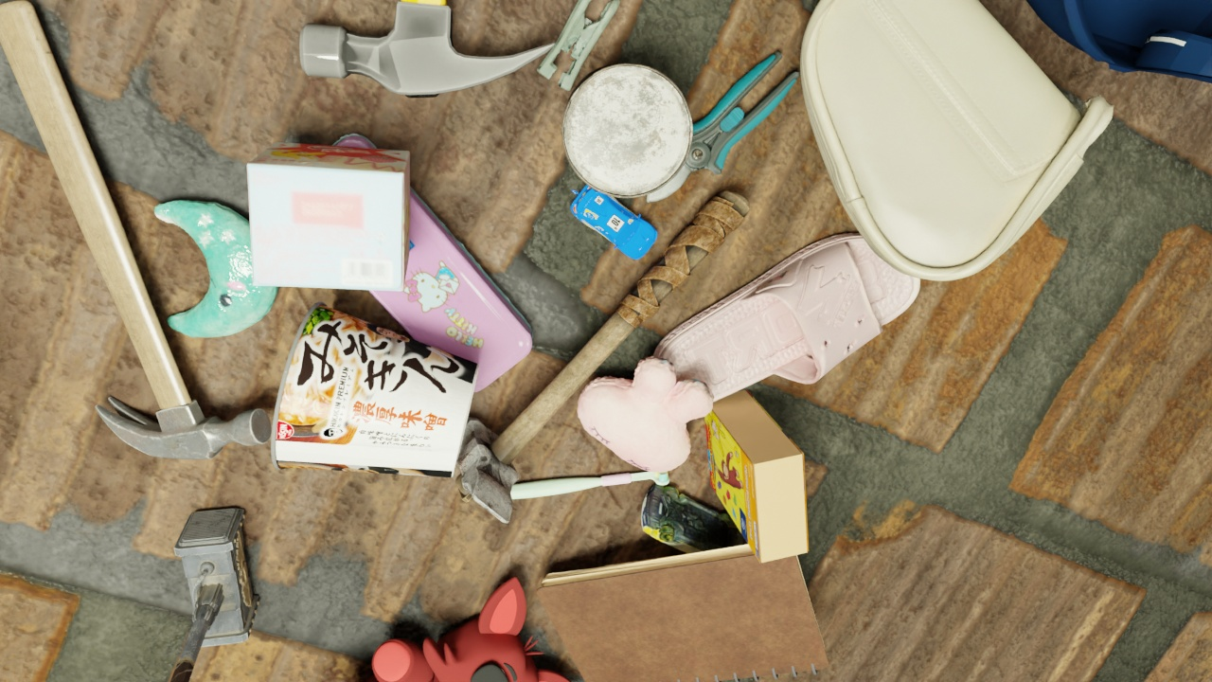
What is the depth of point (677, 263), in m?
0.657
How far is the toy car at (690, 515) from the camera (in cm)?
78.0
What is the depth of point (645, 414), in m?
0.688
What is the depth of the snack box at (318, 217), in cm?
57.2
